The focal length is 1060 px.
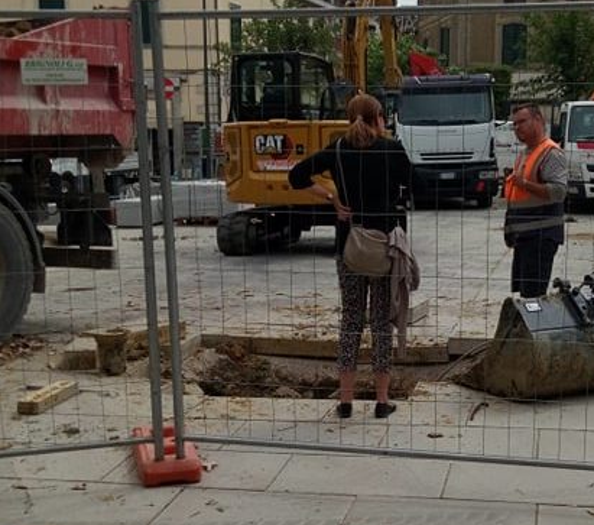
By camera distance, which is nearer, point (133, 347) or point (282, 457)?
point (282, 457)

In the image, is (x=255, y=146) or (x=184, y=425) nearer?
(x=184, y=425)

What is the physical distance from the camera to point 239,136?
1280cm

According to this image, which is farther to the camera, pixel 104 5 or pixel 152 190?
pixel 104 5

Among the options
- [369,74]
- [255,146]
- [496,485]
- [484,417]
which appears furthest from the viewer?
[369,74]

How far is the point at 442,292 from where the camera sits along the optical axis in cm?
1074

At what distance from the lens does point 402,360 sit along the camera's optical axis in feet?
25.4

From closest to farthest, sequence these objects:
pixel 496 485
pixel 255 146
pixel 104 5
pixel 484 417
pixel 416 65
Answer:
1. pixel 496 485
2. pixel 484 417
3. pixel 255 146
4. pixel 416 65
5. pixel 104 5

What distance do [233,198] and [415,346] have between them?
5656 mm

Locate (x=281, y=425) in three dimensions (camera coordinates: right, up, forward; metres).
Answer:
(-0.09, -0.95, 6.11)

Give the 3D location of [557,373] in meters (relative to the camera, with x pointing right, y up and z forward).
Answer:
(1.56, -0.67, 6.23)

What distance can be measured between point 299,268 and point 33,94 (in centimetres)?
552

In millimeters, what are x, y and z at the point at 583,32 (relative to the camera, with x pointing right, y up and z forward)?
(7313, 5872, 26905)

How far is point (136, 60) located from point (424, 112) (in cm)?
1373

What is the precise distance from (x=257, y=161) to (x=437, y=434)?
7661 millimetres

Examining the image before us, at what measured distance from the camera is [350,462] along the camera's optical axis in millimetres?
5444

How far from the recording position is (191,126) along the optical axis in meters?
7.06

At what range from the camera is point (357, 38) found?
14.2 m

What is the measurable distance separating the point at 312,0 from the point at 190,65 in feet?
160

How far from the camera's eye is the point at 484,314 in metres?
9.62

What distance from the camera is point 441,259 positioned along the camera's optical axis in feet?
38.6

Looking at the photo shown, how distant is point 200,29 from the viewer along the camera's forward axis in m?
6.43

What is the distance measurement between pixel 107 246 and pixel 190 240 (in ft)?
23.1
